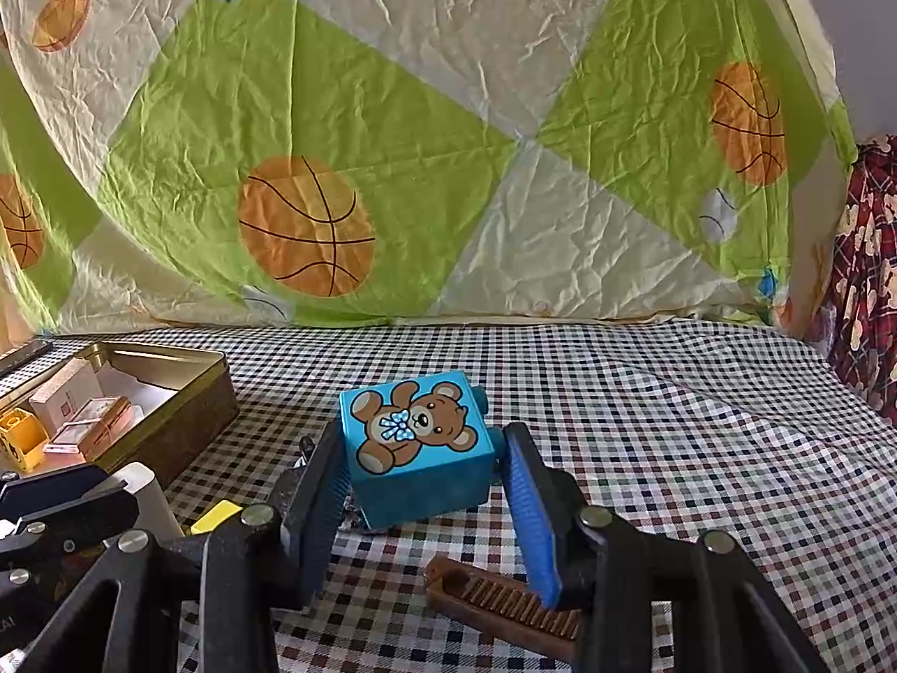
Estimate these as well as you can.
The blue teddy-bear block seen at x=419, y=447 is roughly thirty-seven millimetres across.
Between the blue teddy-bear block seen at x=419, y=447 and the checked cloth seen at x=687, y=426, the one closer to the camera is the blue teddy-bear block.
